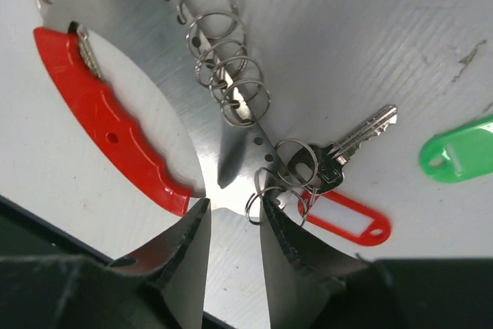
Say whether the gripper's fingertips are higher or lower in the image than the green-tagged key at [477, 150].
lower
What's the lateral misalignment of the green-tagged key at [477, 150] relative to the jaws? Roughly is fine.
right 4 inches
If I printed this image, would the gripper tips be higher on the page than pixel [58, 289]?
yes
